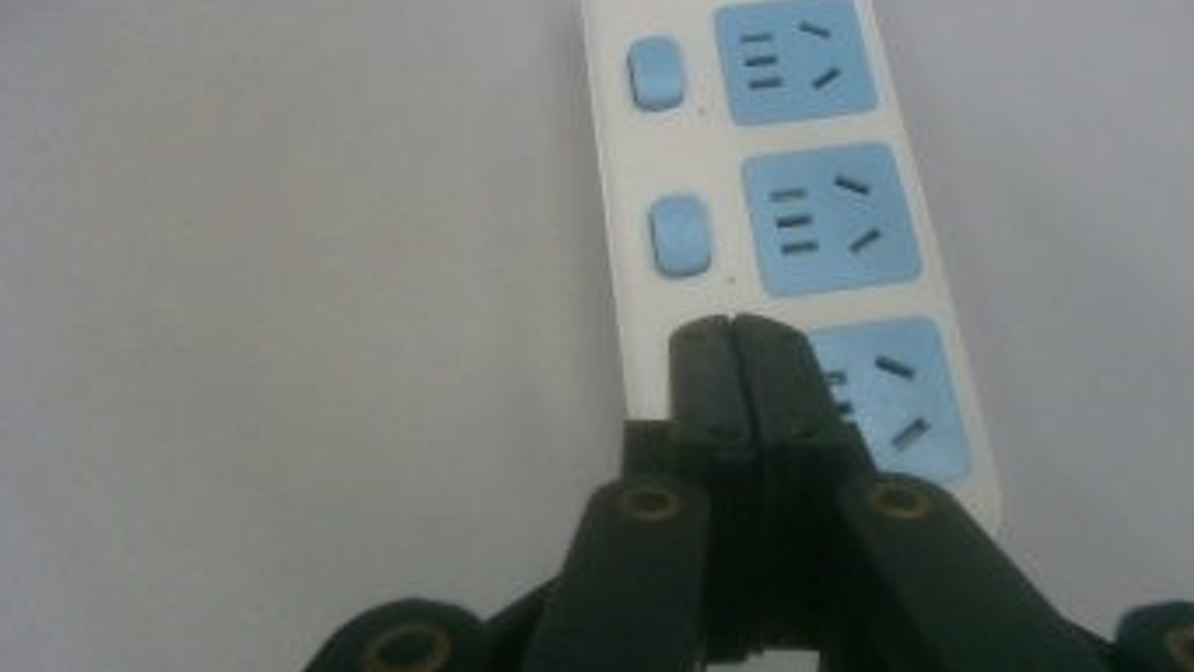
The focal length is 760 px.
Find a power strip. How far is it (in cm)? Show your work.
Pixel: (695, 12)
Opposite edges: (614, 272), (923, 195)
Size in pixels = √((923 - 614)² + (272 - 195)²) = 318 px
Real size ≈ 7.0 cm
Distance from the camera = focal length × real size / size in pixels = 760 × 7.0 / 318 = 16.7 cm
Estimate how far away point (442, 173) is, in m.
0.204
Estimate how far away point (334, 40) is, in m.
0.218
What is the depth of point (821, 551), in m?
0.078
